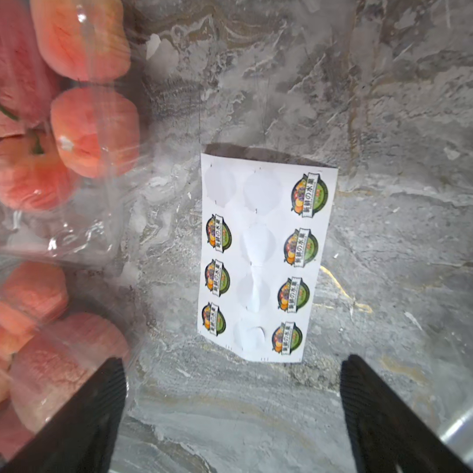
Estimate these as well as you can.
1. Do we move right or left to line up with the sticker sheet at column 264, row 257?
right
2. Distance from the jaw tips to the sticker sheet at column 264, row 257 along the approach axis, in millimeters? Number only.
82
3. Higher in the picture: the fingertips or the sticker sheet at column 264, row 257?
the sticker sheet at column 264, row 257
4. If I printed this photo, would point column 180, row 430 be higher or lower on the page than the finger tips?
lower
